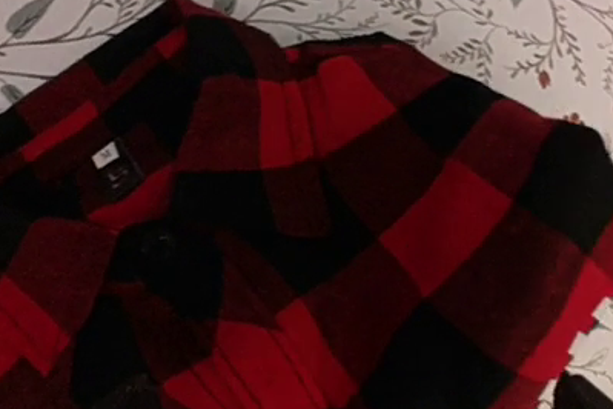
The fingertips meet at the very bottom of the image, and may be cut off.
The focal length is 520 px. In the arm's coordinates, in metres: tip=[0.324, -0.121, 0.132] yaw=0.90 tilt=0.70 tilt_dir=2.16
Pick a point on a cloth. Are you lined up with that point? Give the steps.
Cloth: pixel (351, 256)
Going straight down, the gripper lands at: (305, 351)
Error right in the image: about 0.019 m
Error up in the image: about 0.031 m
Image right, in the arm's axes = (cos(yaw), sin(yaw)) = (cos(0.90), sin(0.90)) = (0.622, 0.783)
Image up, in the arm's axes = (-sin(yaw), cos(yaw)) = (-0.783, 0.622)
Move = error right * image right + error up * image up = 0.019 * (0.622, 0.783) + 0.031 * (-0.783, 0.622) = (-0.012, 0.034) m
New position = tip + move = (0.324, -0.121) + (-0.012, 0.034) = (0.312, -0.087) m
Distance to move = sqrt((-0.012)^2 + 0.034^2) = 0.036 m
Lined up (within 0.02 m)? 0.036 >= 0.02, so no
